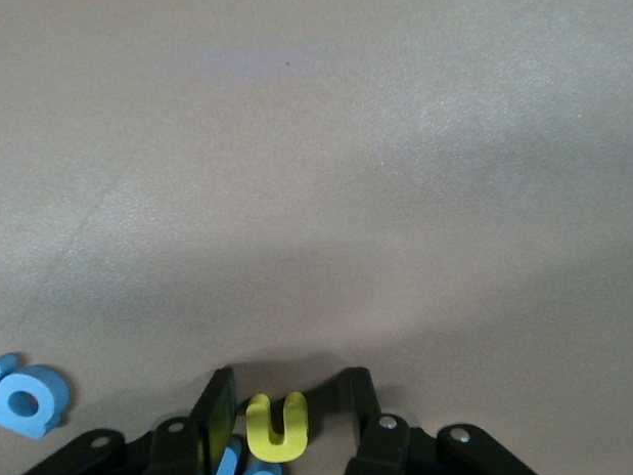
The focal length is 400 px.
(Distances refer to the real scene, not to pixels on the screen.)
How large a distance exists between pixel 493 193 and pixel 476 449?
0.290ft

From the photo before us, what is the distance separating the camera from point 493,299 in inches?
5.91

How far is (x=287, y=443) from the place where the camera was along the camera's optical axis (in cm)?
14.8

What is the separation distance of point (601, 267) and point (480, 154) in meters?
0.064

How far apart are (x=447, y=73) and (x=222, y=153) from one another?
0.087 m

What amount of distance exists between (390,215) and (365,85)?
0.048 metres

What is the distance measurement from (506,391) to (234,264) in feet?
0.385

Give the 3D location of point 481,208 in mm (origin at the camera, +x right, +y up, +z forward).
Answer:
(61, 11, 147)

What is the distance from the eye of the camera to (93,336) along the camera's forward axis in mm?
156

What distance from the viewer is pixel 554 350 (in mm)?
151

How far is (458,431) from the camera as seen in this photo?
0.106m

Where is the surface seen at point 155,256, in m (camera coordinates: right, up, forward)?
(-0.062, -0.007, 0.152)

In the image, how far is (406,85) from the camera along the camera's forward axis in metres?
0.144

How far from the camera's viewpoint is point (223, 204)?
0.150 meters

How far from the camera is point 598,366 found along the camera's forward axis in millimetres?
152

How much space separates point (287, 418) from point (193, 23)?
0.492 feet

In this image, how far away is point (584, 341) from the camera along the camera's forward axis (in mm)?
151

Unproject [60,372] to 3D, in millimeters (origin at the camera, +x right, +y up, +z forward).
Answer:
(-103, -54, 158)
